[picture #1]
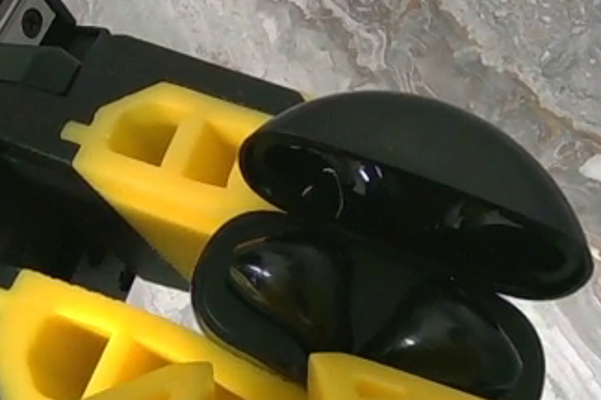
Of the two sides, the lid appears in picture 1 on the right.
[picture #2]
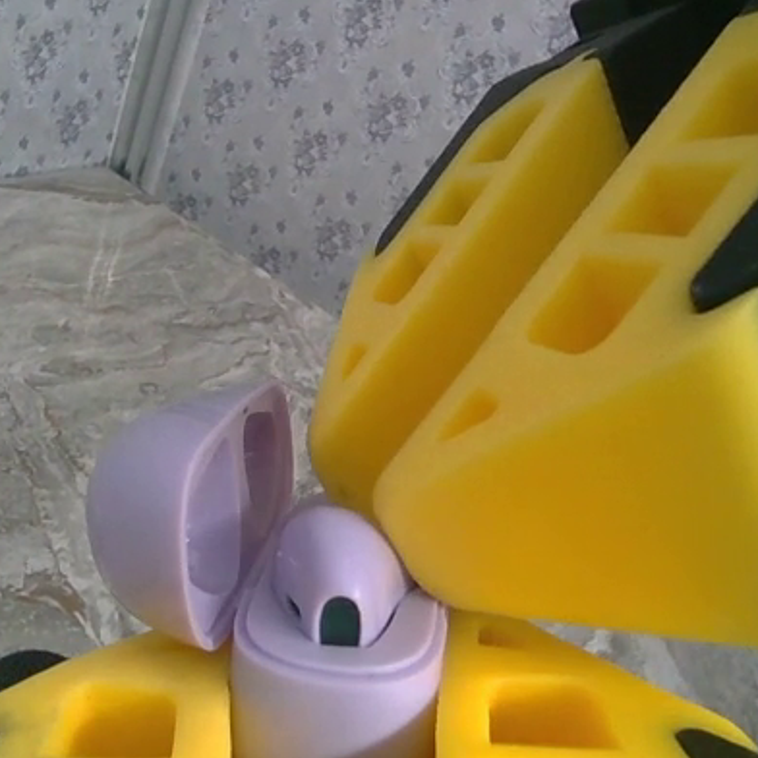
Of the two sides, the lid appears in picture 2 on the left.
